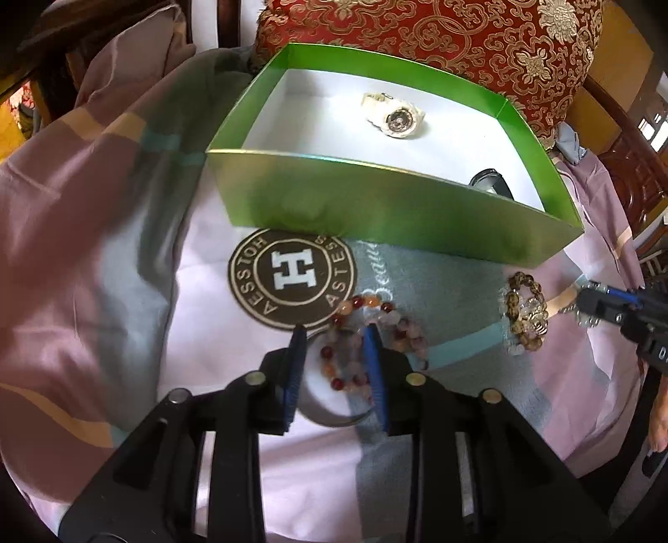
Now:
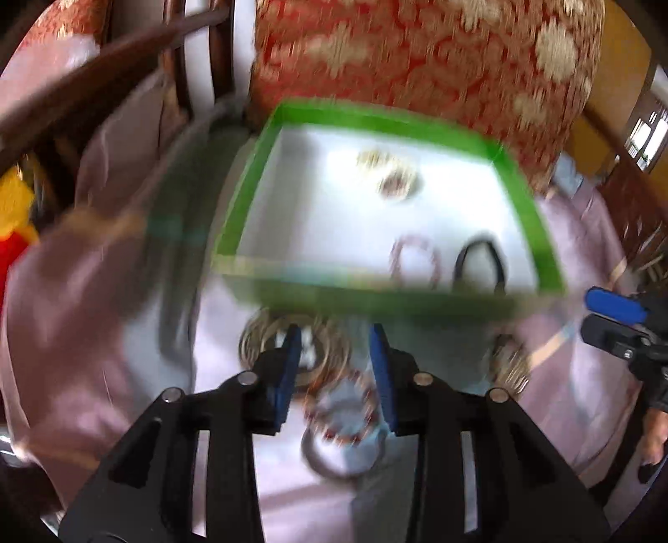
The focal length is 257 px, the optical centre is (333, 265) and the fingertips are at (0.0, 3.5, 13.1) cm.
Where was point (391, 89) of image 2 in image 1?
[398, 33]
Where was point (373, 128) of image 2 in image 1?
[380, 69]
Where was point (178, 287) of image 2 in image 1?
[167, 203]
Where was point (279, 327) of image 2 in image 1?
[274, 250]
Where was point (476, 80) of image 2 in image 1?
[481, 30]
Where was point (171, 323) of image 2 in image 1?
[155, 241]
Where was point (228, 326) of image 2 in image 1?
[218, 246]
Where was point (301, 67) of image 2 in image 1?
[310, 8]
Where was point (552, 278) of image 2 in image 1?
[567, 214]
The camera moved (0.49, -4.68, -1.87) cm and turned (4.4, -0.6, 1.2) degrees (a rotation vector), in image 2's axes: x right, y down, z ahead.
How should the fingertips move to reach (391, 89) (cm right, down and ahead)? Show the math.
Match in image 1: (398, 33)
Lens distortion: too large to triangulate
Depth by eye ≈ 20.9 cm
Right of the camera ≈ 5.8 cm
Down from the camera ≈ -17.6 cm
From the fingertips = (right, down, depth) − fingertips = (5.8, -17.6, 20.9) − (0.0, 3.5, 13.1) = (5.8, -21.1, 7.8) cm
Between the fingers? no
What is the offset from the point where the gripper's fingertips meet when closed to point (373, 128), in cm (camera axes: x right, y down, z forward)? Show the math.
Match in image 1: (380, 69)
Lens distortion: too large to triangulate
Depth by eye ≈ 25.4 cm
Right of the camera ≈ 4.4 cm
Down from the camera ≈ -15.2 cm
From the fingertips = (right, down, depth) − fingertips = (4.4, -15.2, 25.4) − (0.0, 3.5, 13.1) = (4.4, -18.7, 12.3) cm
Between the fingers? no
